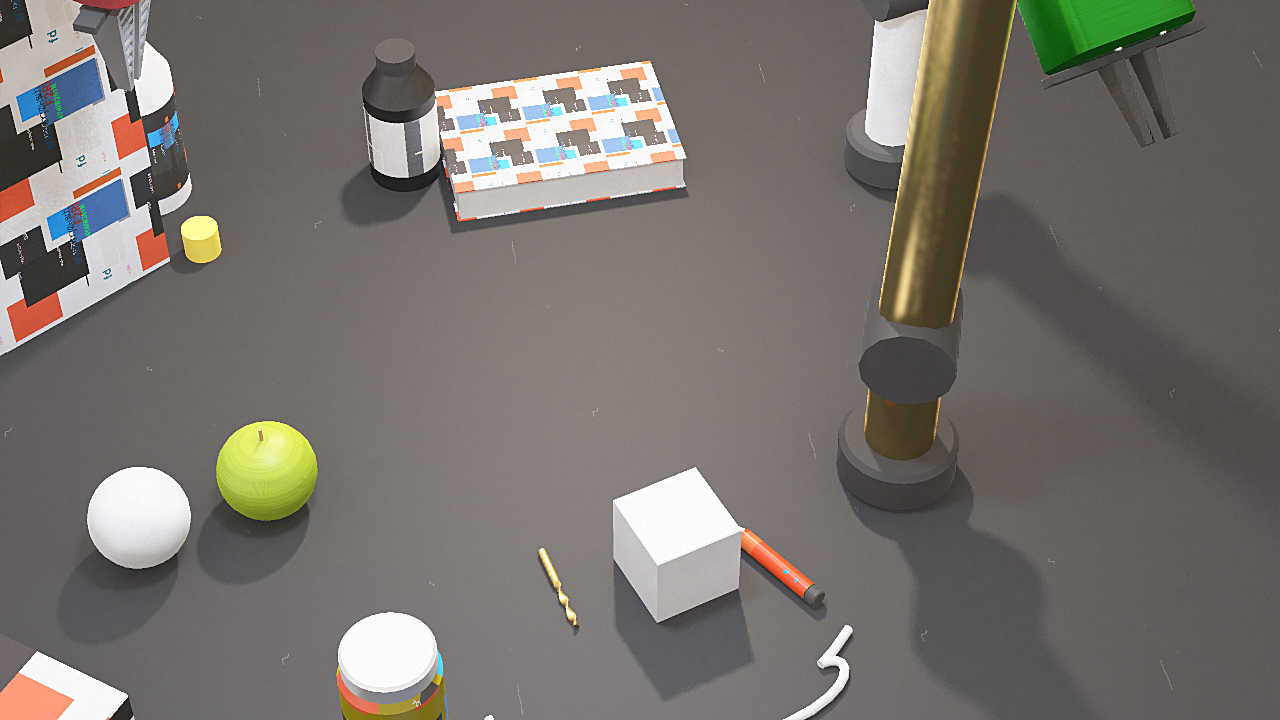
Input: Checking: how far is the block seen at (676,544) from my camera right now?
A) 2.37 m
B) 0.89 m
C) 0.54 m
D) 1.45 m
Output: D
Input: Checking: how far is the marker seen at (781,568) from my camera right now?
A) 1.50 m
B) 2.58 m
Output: A
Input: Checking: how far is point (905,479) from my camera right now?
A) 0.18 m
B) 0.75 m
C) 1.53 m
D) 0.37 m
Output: C
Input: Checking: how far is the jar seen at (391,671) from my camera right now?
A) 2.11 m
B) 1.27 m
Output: B
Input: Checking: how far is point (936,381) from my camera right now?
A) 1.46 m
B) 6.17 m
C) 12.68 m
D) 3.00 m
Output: A
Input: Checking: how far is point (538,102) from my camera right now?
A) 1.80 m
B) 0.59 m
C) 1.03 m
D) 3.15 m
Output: A
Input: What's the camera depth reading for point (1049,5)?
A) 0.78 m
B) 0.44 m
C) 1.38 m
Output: C
